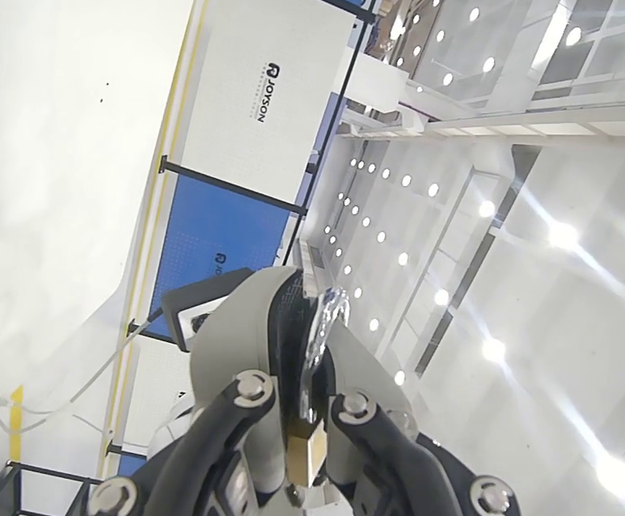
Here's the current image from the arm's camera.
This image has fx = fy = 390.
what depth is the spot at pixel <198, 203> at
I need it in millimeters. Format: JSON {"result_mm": 3157}
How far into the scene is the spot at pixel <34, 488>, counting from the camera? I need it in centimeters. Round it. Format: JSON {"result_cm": 209}
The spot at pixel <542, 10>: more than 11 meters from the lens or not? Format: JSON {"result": false}
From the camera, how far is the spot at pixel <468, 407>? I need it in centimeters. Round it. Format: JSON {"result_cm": 807}
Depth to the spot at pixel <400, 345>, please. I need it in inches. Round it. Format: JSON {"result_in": 394}
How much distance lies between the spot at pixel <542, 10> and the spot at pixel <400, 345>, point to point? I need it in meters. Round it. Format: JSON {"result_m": 8.01}
